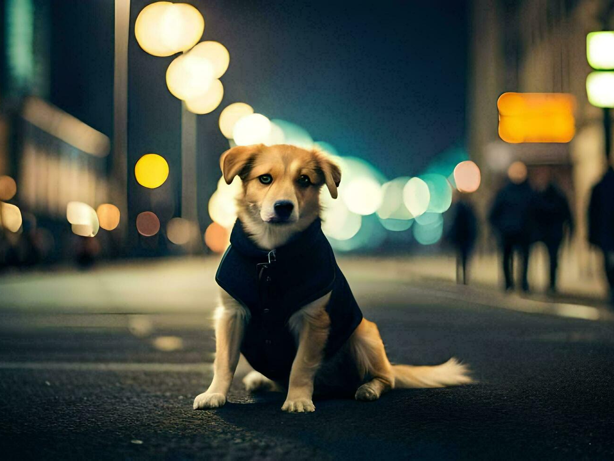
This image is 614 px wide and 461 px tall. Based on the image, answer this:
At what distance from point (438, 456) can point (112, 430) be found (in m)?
1.67

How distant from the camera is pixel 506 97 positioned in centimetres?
3555

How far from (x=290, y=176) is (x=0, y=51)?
60.1m

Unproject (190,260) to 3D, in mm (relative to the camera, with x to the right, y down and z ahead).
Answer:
(-7193, 1863, 53393)

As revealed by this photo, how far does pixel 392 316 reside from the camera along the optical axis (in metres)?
11.9

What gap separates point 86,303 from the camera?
14719mm

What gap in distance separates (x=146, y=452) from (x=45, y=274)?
24.4 meters

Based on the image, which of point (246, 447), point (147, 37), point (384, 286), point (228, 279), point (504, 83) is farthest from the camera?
point (504, 83)

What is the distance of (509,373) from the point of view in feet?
21.1

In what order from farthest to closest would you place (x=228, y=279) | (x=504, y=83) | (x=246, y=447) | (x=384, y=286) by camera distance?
1. (x=504, y=83)
2. (x=384, y=286)
3. (x=228, y=279)
4. (x=246, y=447)

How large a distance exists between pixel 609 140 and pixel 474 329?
6.46m

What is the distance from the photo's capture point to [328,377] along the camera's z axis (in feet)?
16.9

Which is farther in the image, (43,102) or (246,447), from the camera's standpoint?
(43,102)

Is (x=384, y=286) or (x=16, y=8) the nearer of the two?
(x=384, y=286)

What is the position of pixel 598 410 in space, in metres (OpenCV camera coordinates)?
(1.65, 1.02, 4.94)

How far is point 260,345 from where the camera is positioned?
15.8 feet

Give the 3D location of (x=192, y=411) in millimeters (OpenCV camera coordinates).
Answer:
(-644, 1015, 4882)

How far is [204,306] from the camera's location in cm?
1420

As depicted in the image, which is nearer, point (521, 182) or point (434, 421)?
point (434, 421)

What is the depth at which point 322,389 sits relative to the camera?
5.31 meters

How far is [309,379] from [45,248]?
1494 inches

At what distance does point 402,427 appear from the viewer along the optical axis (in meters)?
4.43

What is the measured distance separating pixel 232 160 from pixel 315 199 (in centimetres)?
52
